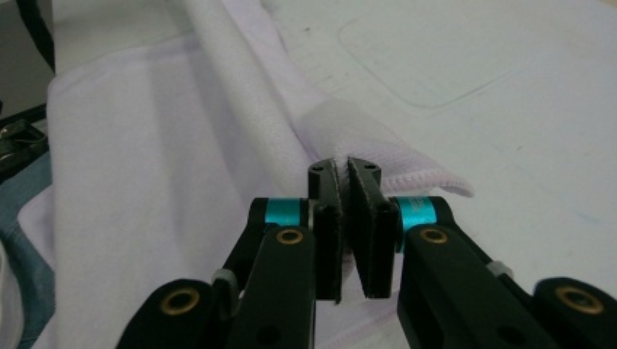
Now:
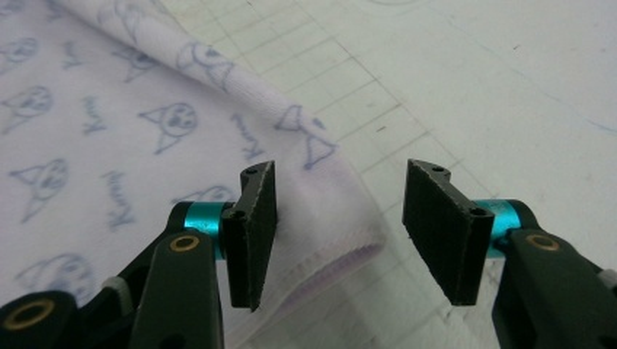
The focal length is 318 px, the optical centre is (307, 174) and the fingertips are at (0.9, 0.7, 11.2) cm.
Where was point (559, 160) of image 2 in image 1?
[549, 239]
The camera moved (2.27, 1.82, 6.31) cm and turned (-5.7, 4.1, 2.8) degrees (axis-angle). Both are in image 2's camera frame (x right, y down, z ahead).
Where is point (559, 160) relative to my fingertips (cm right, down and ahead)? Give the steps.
In image 1: (549, 239)
Lens distortion: small
Corrected for the turn = (549, 239) rotated by (5.7, -4.1, -2.8) degrees = (514, 194)
Shift in x = 514 - 559 = -45 px
Pixels from centre = 514 - 307 = 207 px
Depth = (focal length * move right - pixels from centre * move ahead) / shift = (318 * 2.27 - 207 * 6.31) / (-45) = (721.86 - 1306.17) / (-45) = -584.31 / (-45) = 13.0 cm
Right of the camera = (x - centre x) * depth / focal length = (559 - 307) * 13.0 / 318 = 10.3 cm
Down from the camera = (y - centre y) * depth / focal length = (160 - 174) * 13.0 / 318 = -0.6 cm
Offset = (right, down, depth) - fingertips = (10.3, -0.6, 13.0) - (0.9, 0.7, 11.2) = (9.4, -1.3, 1.8) cm
Would closing now pinch that exact spot? no
